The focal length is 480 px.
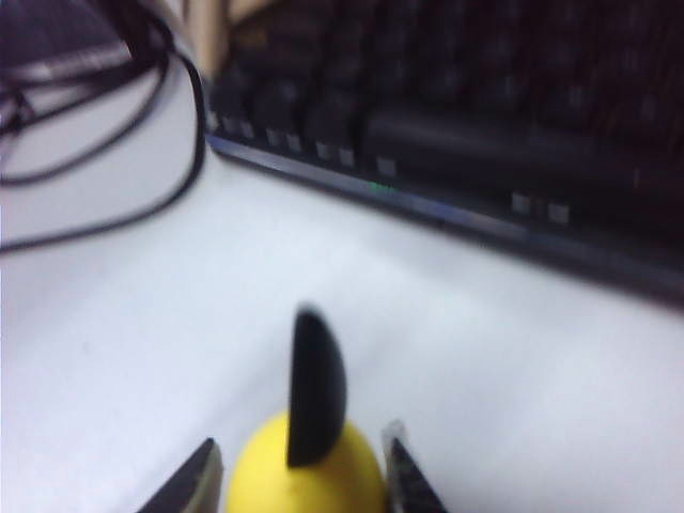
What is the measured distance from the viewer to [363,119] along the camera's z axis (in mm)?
155

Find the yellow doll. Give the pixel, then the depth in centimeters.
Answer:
(311,470), 8.1 centimeters

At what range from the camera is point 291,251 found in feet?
0.564

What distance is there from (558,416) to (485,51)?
0.363ft

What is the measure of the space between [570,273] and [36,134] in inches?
10.16

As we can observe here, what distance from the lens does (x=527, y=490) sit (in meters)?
0.115

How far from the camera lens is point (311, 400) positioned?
0.075 meters

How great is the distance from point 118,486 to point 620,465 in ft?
0.425

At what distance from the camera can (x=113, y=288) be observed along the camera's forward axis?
0.178 meters

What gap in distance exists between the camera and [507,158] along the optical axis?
13.1 centimetres

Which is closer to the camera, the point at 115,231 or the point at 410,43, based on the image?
the point at 410,43

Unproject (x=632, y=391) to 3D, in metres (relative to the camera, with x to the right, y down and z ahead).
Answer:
(0.072, 0.034, 0.123)

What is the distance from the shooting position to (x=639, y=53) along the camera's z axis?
0.453ft

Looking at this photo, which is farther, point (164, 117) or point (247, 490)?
point (164, 117)

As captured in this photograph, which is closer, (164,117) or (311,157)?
(311,157)

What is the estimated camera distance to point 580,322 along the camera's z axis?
0.446ft

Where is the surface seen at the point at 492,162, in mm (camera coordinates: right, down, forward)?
(40, -25, 134)

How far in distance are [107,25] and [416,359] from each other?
231mm
